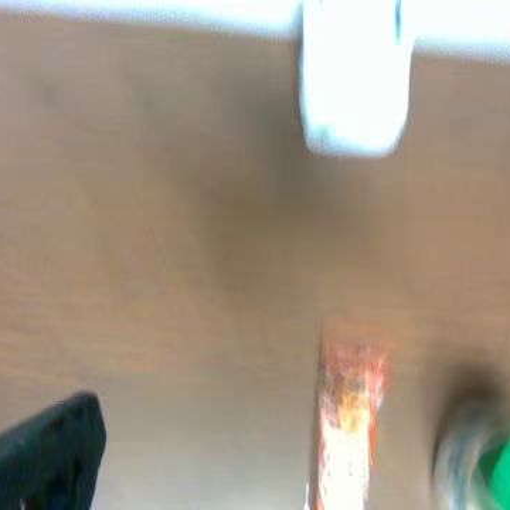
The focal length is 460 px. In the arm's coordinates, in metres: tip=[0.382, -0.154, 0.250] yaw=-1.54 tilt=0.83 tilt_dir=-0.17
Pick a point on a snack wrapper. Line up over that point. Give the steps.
Snack wrapper: pixel (352, 361)
Going straight down, the gripper lands at: (237, 420)
Offset right in the picture ≈ 0.086 m
Offset up in the picture ≈ 0.046 m
Picture right, in the arm's axes = (cos(yaw), sin(yaw)) = (cos(-1.54), sin(-1.54)) = (0.031, -1.000)
Picture up, in the arm's axes = (-sin(yaw), cos(yaw)) = (1.000, 0.031)
Move = offset right × picture right + offset up × picture up = 0.086 × (0.031, -1.000) + 0.046 × (1.000, 0.031) = (0.049, -0.085) m
Goal = tip + move = (0.382, -0.154) + (0.049, -0.085) = (0.431, -0.239) m
Distance to move = √(0.049² + (-0.085)²) = 0.098 m
Lined up before the move (within 0.02 m)? 0.098 ≥ 0.02, so no
